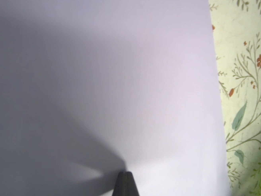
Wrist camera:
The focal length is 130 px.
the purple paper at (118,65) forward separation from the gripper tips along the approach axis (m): 0.023
